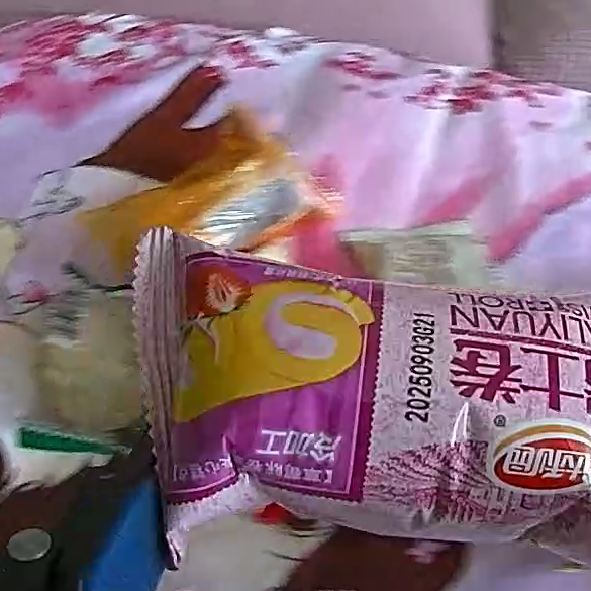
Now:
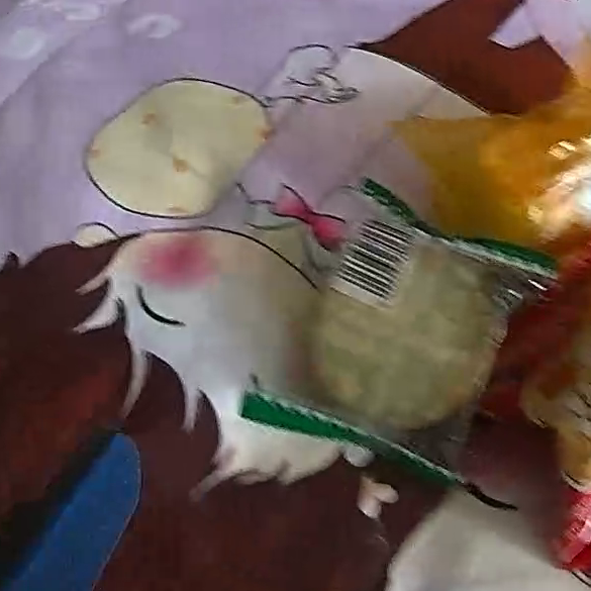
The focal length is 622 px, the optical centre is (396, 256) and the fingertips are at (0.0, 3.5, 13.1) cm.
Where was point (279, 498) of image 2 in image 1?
[47, 497]
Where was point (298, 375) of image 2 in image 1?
[50, 410]
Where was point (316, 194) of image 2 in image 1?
[51, 281]
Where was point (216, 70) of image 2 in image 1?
out of view
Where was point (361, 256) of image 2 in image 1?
[59, 316]
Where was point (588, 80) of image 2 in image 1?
[226, 141]
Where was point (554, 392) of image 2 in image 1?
[193, 384]
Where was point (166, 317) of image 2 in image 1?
out of view
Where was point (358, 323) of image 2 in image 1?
[62, 363]
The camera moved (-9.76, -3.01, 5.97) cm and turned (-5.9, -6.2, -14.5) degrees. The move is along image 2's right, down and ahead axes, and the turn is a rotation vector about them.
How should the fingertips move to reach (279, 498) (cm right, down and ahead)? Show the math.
In image 1: (47, 497)
Lens distortion: too large to triangulate
Depth ≈ 16.5 cm
Right of the camera ≈ -3.3 cm
Down from the camera ≈ 6.9 cm
Offset = (right, down, depth) − fingertips = (-3.3, 6.9, 16.5) − (0.0, 3.5, 13.1) = (-3.3, 3.4, 3.4) cm
Between the fingers? no
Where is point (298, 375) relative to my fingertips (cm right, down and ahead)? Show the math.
In image 1: (50, 410)
Lens distortion: too large to triangulate
Depth ≈ 18.3 cm
Right of the camera = (x − centre x) × depth / focal length = (298 − 396) × 18.3 / 622 = -2.9 cm
Down from the camera = (y − centre y) × depth / focal length = (375 − 256) × 18.3 / 622 = 3.5 cm
Offset = (right, down, depth) − fingertips = (-2.9, 3.5, 18.3) − (0.0, 3.5, 13.1) = (-2.9, 0.0, 5.2) cm
Between the fingers? no
